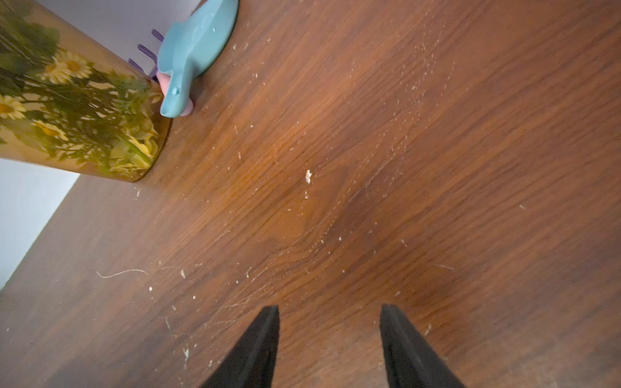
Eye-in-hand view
distance from camera to the surface at column 143, row 207? Use a full sentence. Answer: The surface at column 143, row 207 has a depth from the camera of 30.4 cm.
Tell me the distance from the viewpoint to the surface at column 202, row 315. Use a full sentence. Answer: The surface at column 202, row 315 appears at a camera distance of 20.5 cm.
How far does the camera sit from the surface at column 210, row 101? Use a full sentence. Answer: Measured from the camera, the surface at column 210, row 101 is 27.9 cm away.
